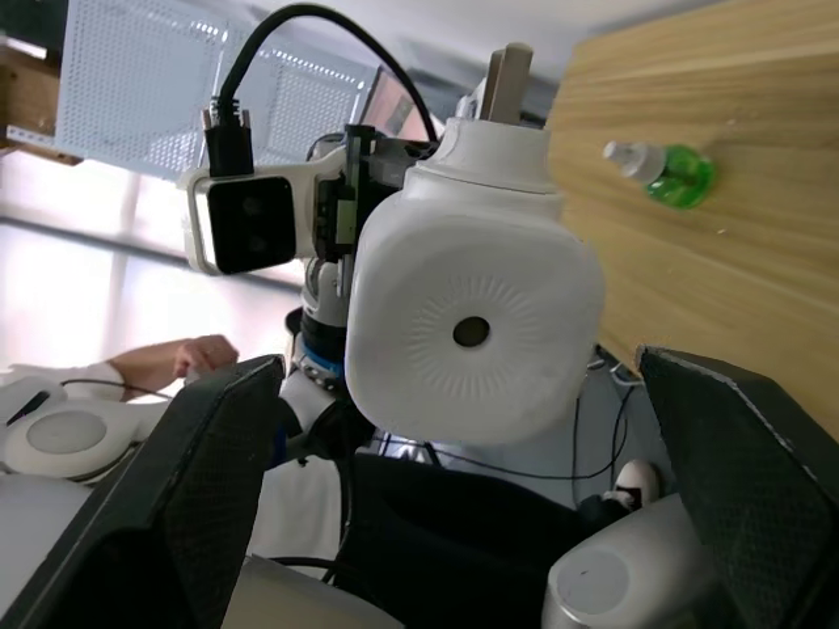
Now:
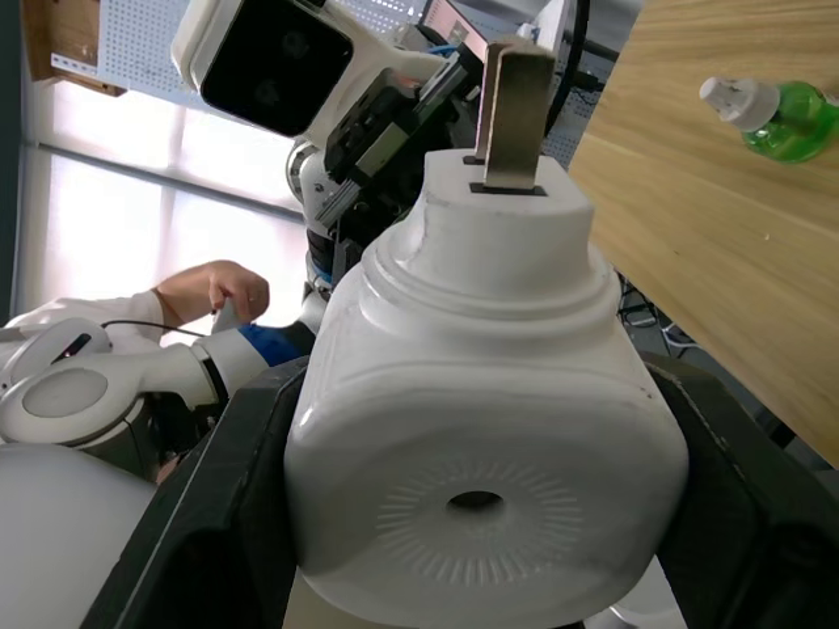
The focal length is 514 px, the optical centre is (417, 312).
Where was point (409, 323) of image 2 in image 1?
moved
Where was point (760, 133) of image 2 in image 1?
[655, 184]
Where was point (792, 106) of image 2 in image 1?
[677, 164]
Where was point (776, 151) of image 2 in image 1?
[670, 199]
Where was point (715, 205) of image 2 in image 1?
[629, 246]
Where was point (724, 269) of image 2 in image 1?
[640, 300]
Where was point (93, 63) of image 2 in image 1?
[50, 134]
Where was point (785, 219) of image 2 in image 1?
[683, 254]
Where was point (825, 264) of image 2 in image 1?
[714, 289]
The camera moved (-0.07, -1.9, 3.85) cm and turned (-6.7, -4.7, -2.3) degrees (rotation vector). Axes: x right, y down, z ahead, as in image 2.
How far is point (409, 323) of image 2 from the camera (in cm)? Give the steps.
Same point in image 1: it moved, so can't triangulate
Depth ~ 6.7 cm
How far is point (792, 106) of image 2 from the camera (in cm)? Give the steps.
Same point in image 1: (677, 164)
Lens distortion: too large to triangulate
Depth ~ 30.3 cm
